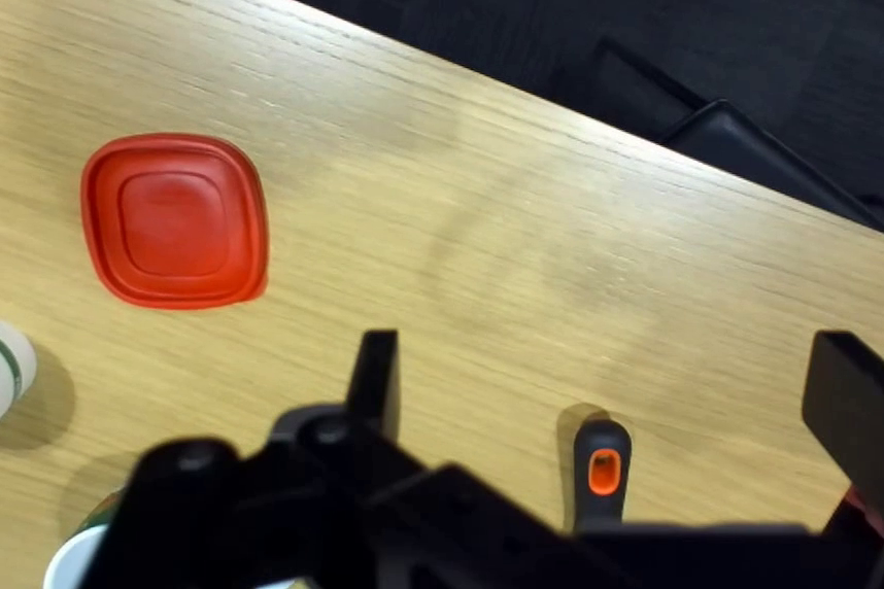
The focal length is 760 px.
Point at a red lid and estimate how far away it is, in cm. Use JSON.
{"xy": [171, 185], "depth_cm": 47.7}
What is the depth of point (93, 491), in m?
0.551
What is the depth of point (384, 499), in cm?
9.3
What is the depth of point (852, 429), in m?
0.141
